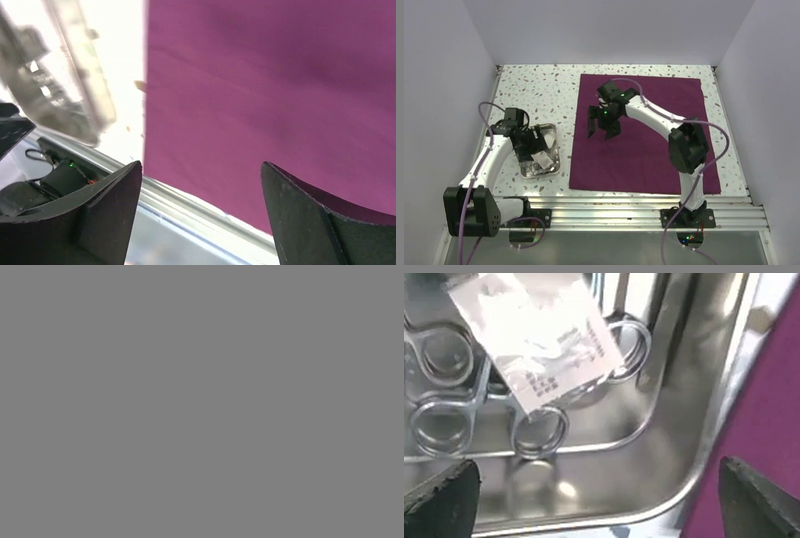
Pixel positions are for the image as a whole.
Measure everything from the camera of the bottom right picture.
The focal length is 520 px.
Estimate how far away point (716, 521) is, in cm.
30.4
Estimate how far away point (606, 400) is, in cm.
24.6
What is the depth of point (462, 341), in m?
0.21
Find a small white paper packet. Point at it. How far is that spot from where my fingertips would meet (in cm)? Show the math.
Where the fingertips would meet: pixel (599, 464), depth ~ 14.8 cm
Small white paper packet: pixel (538, 328), depth ~ 21.0 cm
Ahead = object depth - fingertip depth = 21.0 - 14.8 = 6.2 cm
Right of the fingertips ~ -2.8 cm
Down from the fingertips ~ -4.5 cm
Distance = sqrt(ahead**2 + right**2 + down**2) = sqrt(6.2**2 + (-2.8)**2 + (-4.5)**2) = 8.2 cm
